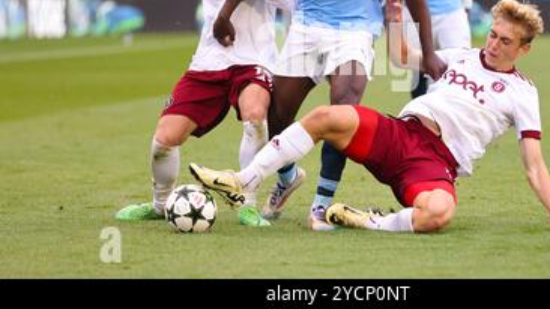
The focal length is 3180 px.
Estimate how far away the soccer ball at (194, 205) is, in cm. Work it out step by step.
Edge pixels: (164, 208), (217, 208)
Actual size ≈ 30.0 cm
Size in the image = 217 - 164 = 53 px
Depth = focal length * actual size / size in the image = 3180 * 30.0 / 53 = 1800.0 cm
